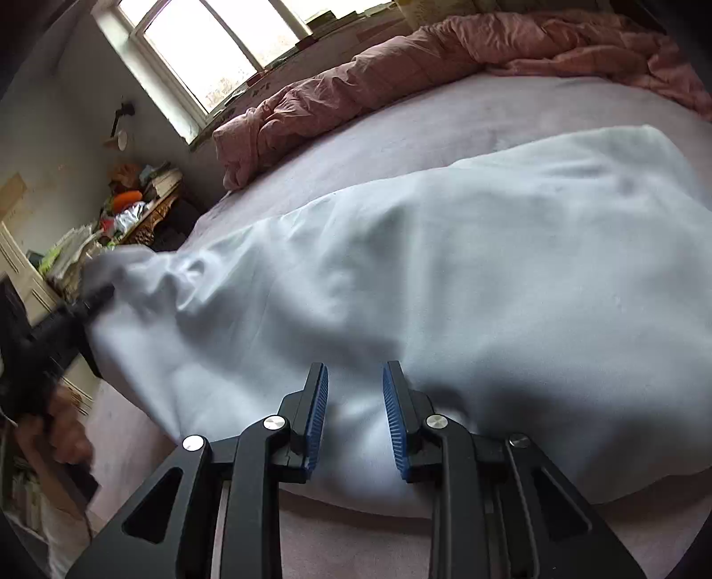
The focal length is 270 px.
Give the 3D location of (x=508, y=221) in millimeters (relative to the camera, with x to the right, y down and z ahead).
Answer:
(75, -39, 116)

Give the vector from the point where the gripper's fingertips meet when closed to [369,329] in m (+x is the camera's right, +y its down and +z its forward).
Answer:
(0.006, -0.023, 0.000)

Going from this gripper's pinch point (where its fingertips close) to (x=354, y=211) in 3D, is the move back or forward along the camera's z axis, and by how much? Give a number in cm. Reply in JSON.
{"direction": "forward", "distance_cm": 5.4}

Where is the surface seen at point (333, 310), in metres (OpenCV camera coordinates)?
(-0.012, 0.005, 0.145)

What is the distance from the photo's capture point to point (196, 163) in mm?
1174

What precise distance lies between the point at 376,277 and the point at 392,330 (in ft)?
0.111

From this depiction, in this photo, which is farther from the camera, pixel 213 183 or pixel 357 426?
pixel 213 183

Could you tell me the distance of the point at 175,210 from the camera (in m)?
1.299

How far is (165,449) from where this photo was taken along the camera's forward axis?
0.596ft

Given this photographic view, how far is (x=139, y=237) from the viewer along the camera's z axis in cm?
95.8

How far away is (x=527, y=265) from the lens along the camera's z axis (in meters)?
0.097

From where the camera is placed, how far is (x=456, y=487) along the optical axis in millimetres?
51

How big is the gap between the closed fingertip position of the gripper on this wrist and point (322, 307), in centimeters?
4.2

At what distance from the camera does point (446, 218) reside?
13.8 centimetres

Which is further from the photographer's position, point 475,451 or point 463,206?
point 463,206

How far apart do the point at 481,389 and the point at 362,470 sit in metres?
0.055

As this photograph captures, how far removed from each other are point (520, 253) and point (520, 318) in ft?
0.112

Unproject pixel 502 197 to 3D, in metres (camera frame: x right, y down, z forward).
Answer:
(0.080, -0.056, 0.127)

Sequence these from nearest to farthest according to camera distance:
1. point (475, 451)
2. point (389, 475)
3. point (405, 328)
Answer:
point (475, 451) < point (389, 475) < point (405, 328)

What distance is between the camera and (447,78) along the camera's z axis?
562 mm

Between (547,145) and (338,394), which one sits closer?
(338,394)

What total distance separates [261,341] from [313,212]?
0.383ft

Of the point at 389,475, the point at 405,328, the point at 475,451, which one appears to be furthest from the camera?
the point at 405,328

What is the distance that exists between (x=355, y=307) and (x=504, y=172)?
0.133 metres

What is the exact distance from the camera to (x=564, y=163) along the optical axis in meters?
0.126

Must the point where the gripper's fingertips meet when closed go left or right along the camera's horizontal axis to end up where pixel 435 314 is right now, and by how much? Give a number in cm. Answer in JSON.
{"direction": "right", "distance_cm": 3.3}

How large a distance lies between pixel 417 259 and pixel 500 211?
0.052 meters
